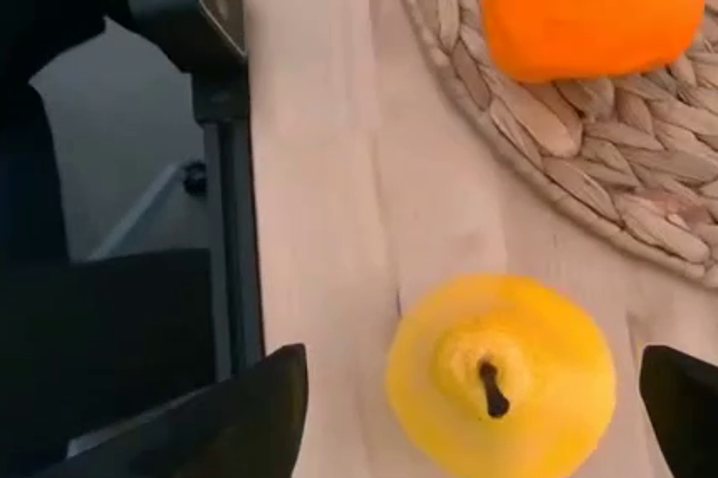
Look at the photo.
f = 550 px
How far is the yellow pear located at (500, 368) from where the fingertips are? 2.3 cm
